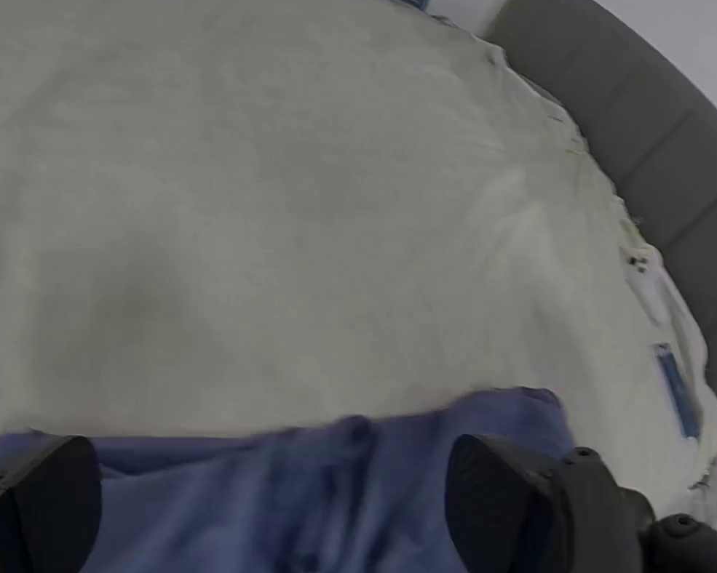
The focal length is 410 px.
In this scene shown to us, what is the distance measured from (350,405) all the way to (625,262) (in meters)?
0.569

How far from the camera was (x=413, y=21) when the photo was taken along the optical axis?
81.8cm

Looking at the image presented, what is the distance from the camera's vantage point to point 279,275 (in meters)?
0.293

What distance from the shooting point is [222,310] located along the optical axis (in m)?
0.257

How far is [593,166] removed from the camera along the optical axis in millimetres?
722

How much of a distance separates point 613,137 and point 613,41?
0.225 m

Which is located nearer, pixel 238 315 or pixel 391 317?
pixel 238 315

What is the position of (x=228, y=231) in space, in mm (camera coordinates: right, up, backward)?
(-95, 40, -289)

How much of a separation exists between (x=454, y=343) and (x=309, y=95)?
0.306m

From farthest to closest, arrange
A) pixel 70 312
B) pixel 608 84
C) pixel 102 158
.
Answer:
pixel 608 84, pixel 102 158, pixel 70 312

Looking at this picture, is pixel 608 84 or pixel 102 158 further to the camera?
pixel 608 84

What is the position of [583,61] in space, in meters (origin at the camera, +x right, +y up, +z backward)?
(0.537, 0.483, -0.769)

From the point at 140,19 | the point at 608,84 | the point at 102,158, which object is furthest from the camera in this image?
the point at 608,84

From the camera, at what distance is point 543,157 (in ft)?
2.141

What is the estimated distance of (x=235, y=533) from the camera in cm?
18.7

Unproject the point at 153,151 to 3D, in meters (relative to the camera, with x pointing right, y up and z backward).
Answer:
(-0.161, 0.107, -0.287)

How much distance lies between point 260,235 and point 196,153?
92mm

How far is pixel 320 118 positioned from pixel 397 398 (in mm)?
294

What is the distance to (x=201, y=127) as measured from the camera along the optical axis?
326mm

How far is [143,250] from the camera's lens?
246 mm

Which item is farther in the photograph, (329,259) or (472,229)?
(472,229)

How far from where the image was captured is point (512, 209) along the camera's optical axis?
504 mm

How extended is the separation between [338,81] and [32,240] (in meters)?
0.404
